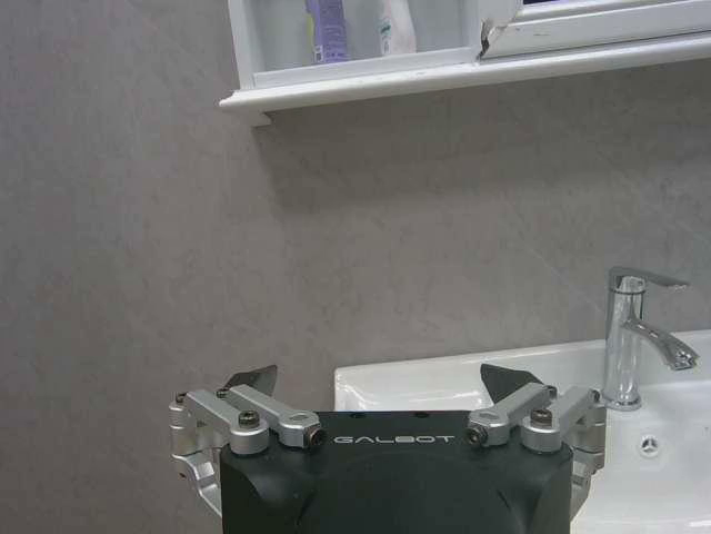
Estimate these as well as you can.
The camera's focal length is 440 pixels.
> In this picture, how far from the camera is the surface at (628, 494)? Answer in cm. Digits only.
54.0
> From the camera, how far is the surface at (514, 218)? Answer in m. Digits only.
0.619
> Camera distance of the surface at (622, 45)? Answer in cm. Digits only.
47.3
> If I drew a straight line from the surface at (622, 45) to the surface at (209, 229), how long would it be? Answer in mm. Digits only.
558
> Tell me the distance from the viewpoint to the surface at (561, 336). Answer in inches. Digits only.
25.6
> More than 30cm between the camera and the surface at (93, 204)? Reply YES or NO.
YES.
